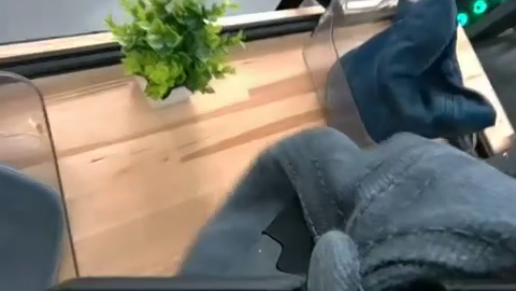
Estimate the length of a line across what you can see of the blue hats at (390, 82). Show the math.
True size ≈ 14.3 cm
Opposite edges: (352, 96), (456, 58)
Size in the image = √((456 − 352)² + (96 − 58)²) = 111 px
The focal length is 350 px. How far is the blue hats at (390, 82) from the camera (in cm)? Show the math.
Distance = focal length × true size ÷ size in the image = 350 × 14.3 ÷ 111 = 45.1 cm
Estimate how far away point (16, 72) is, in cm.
36.9
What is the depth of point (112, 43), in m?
0.407
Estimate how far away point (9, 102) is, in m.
0.363
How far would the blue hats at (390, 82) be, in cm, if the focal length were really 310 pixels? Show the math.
Distance = focal length × true size ÷ size in the image = 310 × 14.3 ÷ 111 = 39.9 cm
